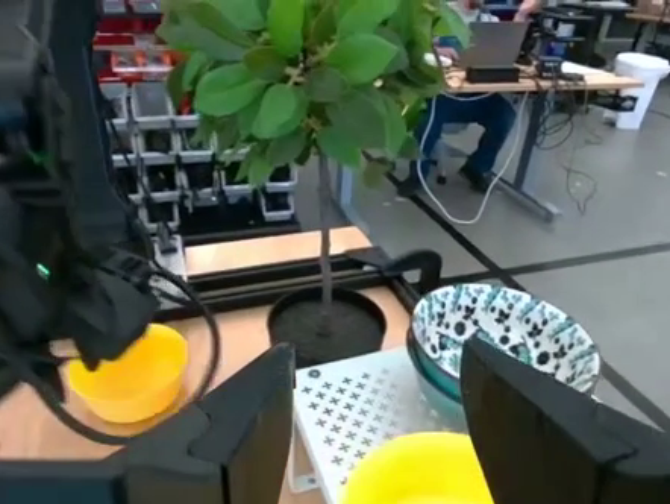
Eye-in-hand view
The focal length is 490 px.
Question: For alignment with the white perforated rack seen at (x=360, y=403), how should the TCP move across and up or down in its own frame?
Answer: 13 mm right; 155 mm down

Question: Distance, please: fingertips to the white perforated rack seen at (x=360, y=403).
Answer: 258 mm

